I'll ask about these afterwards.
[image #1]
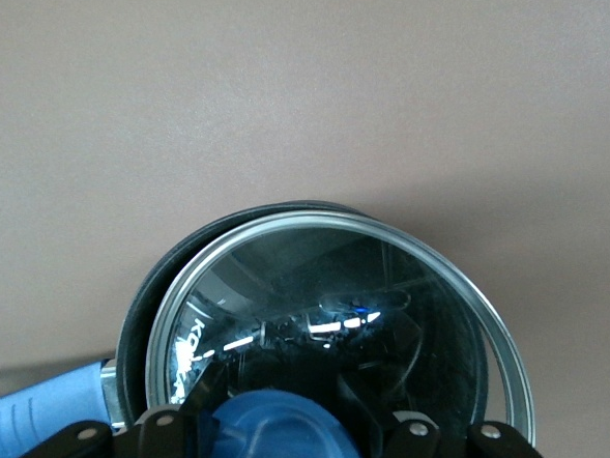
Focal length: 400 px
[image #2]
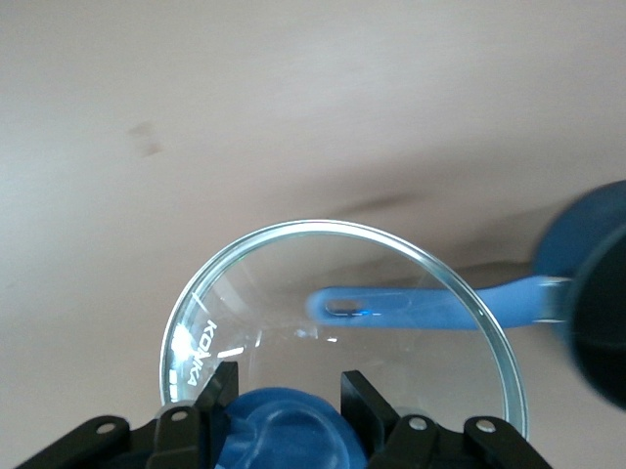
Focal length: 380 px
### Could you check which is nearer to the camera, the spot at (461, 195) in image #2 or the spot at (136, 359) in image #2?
spot at (461, 195) in image #2

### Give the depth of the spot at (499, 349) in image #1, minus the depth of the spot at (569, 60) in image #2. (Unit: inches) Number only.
-4.2

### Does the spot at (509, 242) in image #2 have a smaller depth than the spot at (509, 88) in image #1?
no

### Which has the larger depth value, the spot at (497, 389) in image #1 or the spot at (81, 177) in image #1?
spot at (81, 177) in image #1

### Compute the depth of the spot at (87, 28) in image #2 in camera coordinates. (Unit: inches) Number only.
12.8

